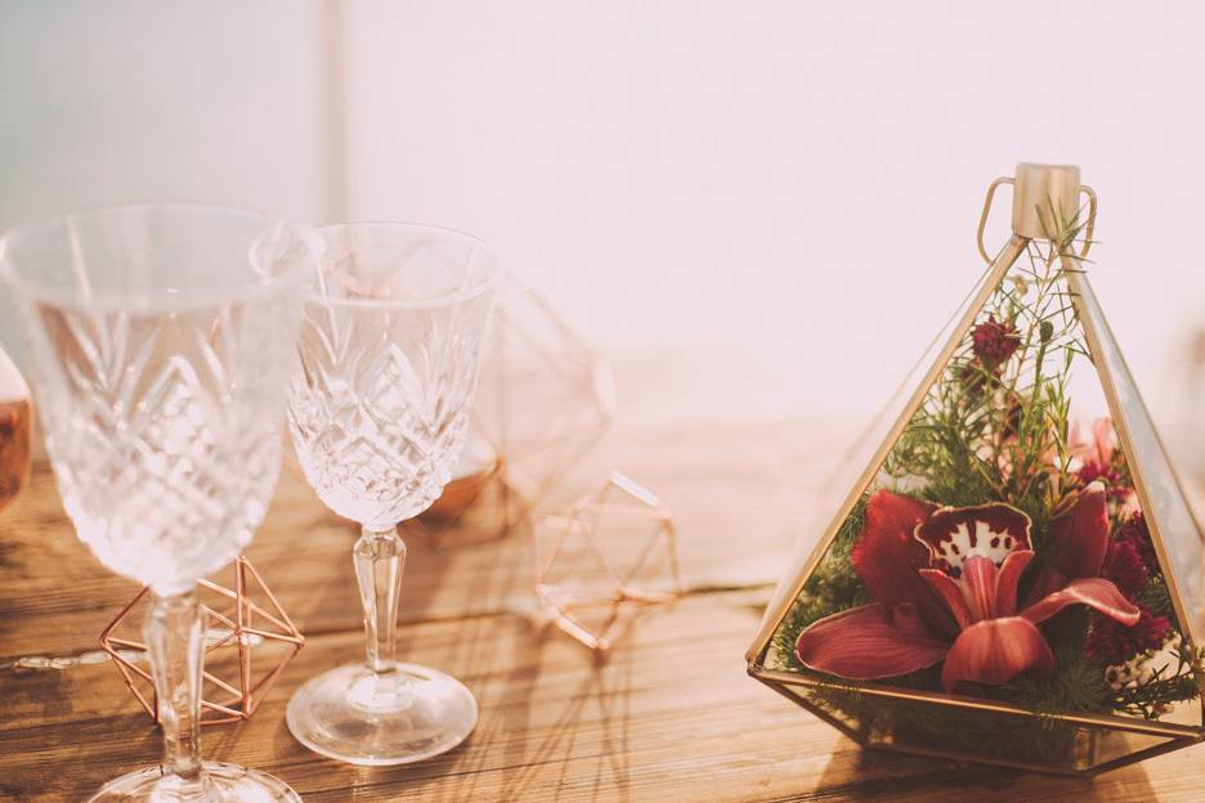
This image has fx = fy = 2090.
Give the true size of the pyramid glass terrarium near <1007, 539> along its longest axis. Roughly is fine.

The overall length of the pyramid glass terrarium near <1007, 539> works out to 201 mm.

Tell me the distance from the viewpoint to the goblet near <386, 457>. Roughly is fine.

From the viewpoint of this photo, the goblet near <386, 457> is 696 mm away.

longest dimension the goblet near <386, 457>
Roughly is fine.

The longest visible dimension of the goblet near <386, 457> is 181 mm.

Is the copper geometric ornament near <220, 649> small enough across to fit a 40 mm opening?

No

